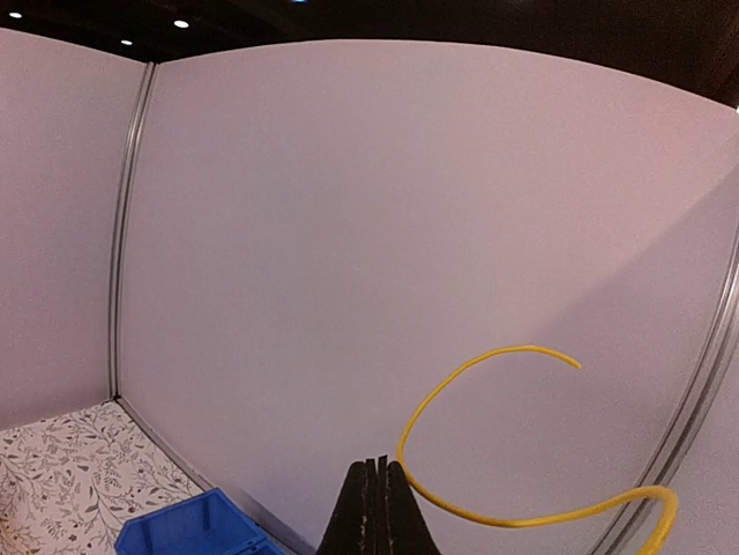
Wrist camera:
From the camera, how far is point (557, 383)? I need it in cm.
43.2

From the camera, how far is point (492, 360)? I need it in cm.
47.2

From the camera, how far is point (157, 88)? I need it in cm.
80.3

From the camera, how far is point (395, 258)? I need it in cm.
52.7

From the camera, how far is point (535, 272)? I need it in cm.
44.0

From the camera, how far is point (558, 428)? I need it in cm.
43.2

